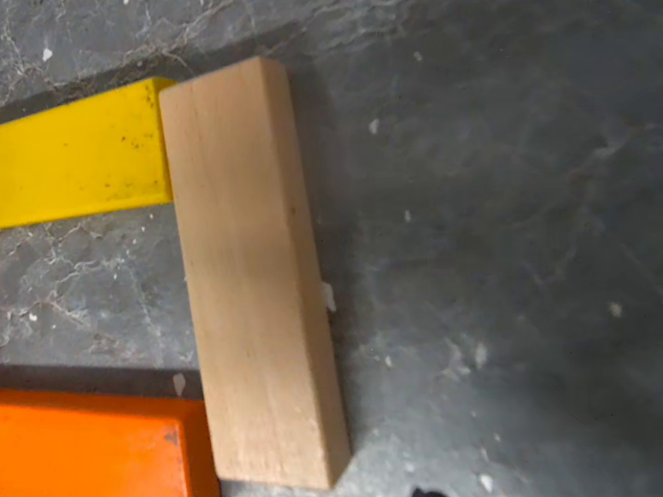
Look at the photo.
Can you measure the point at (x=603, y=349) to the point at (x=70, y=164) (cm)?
12.7 cm.
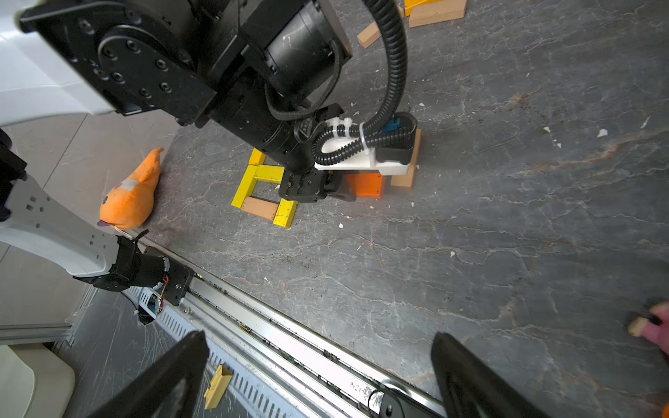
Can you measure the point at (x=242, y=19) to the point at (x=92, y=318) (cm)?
80.0 cm.
